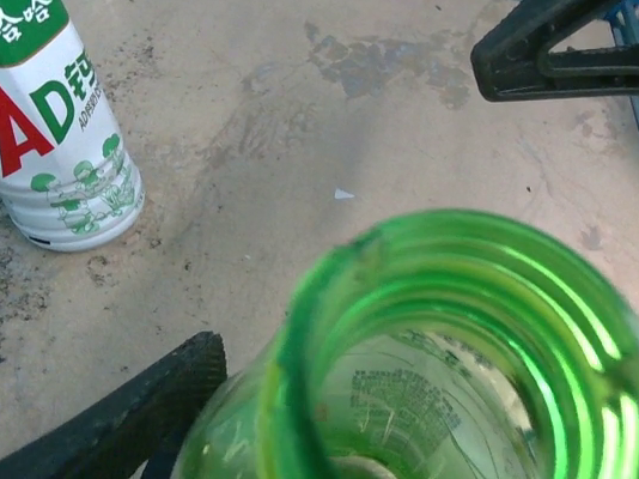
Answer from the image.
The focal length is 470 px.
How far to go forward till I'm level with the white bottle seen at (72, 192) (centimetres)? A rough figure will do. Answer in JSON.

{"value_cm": 13}

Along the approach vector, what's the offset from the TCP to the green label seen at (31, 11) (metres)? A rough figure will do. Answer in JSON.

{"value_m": 0.12}

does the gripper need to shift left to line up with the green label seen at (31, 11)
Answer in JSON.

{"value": true}

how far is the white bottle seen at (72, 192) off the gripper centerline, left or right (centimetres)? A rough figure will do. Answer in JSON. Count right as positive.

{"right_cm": -16}

